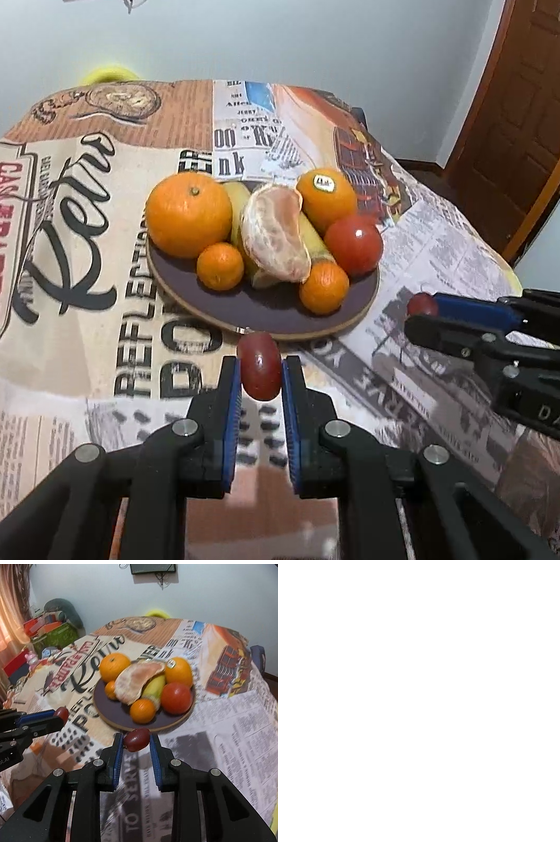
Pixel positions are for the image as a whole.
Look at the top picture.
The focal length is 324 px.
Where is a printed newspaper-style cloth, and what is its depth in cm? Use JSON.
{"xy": [53, 313], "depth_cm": 20.0}
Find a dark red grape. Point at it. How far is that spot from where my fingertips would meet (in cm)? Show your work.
Where the fingertips would meet: pixel (262, 368), depth ≈ 13.1 cm
Dark red grape: pixel (260, 372), depth ≈ 11.7 cm
Ahead = object depth - fingertip depth = 11.7 - 13.1 = -1.4 cm
Right of the fingertips ≈ -0.1 cm
Down from the fingertips ≈ -0.2 cm
Straight-line distance = √(ahead² + right² + down²) = √((-1.4)² + (-0.1)² + (-0.2)²) = 1.4 cm
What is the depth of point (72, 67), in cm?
84.7
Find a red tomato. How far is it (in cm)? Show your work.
Pixel: (353, 244)
Opposite edges: (343, 217), (368, 273)
Apparent size = √((368 - 343)² + (273 - 217)²) = 61 px
Actual size ≈ 5.0 cm
Distance from the camera = focal length × actual size / apparent size = 324 × 5.0 / 61 = 26.6 cm
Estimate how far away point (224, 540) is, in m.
0.12
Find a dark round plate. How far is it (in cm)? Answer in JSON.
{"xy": [210, 303], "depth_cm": 21.8}
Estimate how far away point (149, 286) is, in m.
0.23
